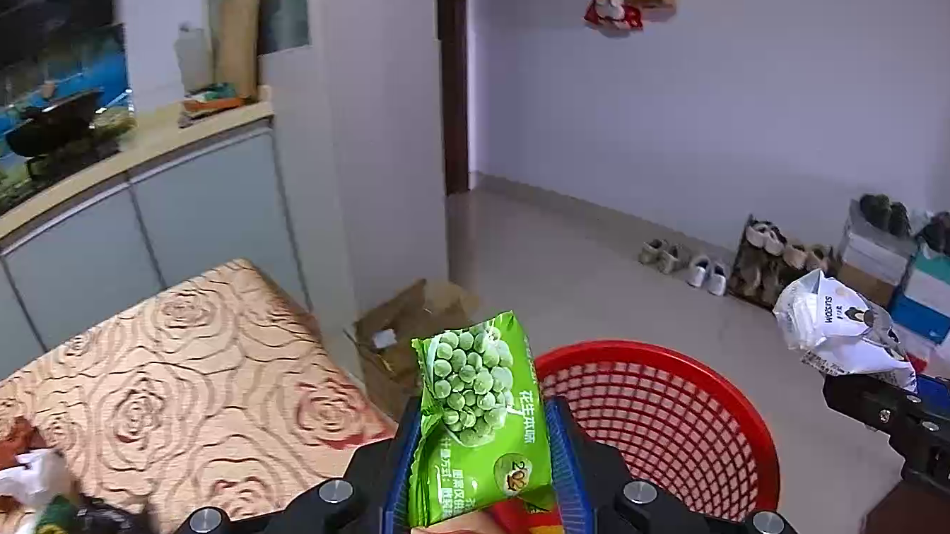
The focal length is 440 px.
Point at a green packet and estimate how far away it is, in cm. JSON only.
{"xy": [485, 448], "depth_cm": 10.2}
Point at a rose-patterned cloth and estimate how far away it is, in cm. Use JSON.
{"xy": [210, 395], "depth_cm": 27.6}
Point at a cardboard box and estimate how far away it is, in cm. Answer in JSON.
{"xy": [430, 309], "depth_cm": 110.6}
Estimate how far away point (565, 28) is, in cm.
168.1
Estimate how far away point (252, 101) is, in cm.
88.1
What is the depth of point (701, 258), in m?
1.646
